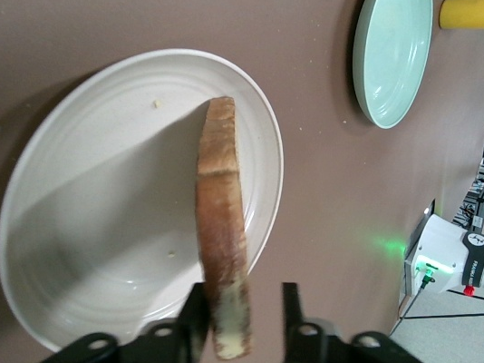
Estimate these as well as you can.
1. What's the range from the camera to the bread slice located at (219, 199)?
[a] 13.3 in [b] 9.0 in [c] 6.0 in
[c] 6.0 in
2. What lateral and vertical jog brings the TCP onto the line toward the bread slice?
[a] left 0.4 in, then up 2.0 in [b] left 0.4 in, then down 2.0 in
[a] left 0.4 in, then up 2.0 in
